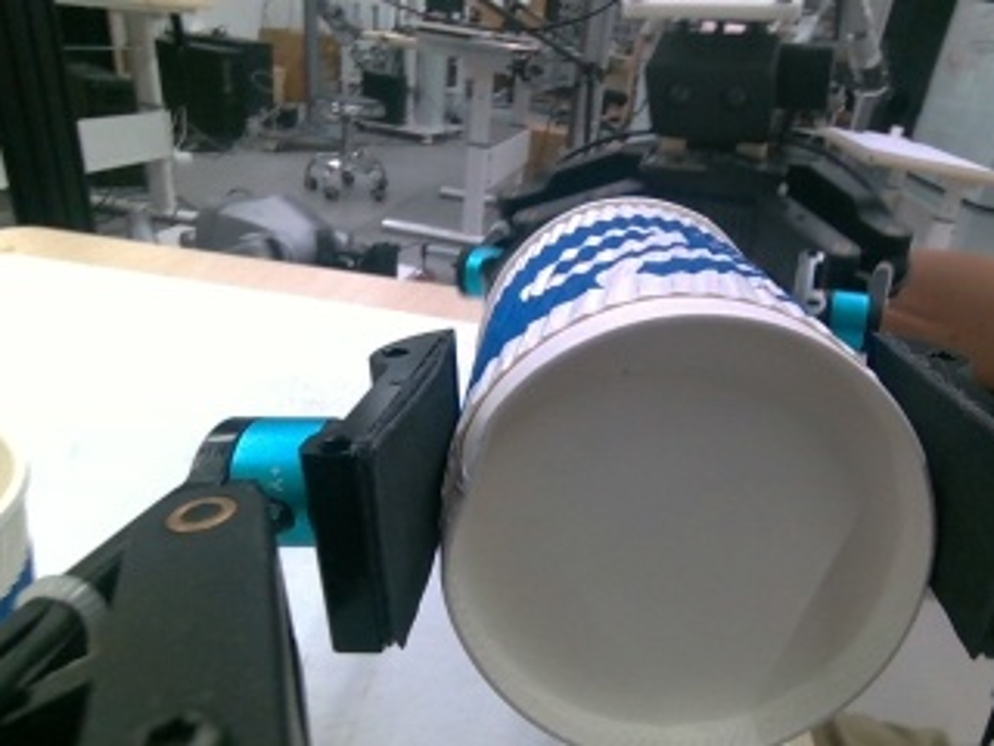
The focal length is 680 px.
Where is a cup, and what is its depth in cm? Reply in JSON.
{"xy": [688, 508], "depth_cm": 7.8}
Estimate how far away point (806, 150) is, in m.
0.229
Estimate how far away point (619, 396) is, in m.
0.075
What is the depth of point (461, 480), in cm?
7.8
